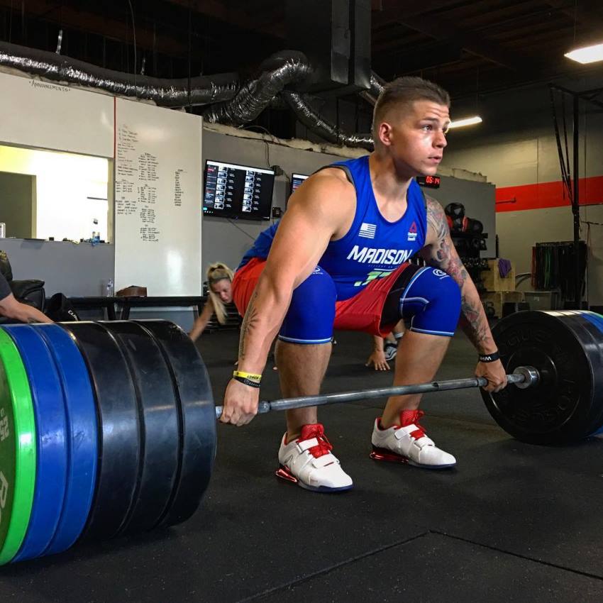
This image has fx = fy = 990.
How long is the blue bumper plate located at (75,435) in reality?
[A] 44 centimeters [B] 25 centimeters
A

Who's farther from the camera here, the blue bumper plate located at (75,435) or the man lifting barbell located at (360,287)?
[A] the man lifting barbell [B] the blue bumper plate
A

